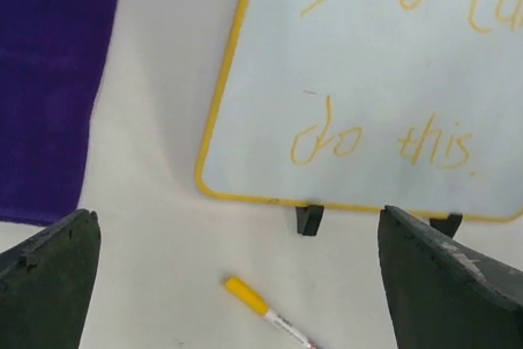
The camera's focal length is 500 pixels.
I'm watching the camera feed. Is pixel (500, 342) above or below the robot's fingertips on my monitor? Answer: below
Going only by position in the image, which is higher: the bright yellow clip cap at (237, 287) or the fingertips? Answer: the fingertips
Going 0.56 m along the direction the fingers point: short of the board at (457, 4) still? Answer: no
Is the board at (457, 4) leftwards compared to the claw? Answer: no
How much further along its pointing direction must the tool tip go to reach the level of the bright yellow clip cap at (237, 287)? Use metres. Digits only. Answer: 0.10
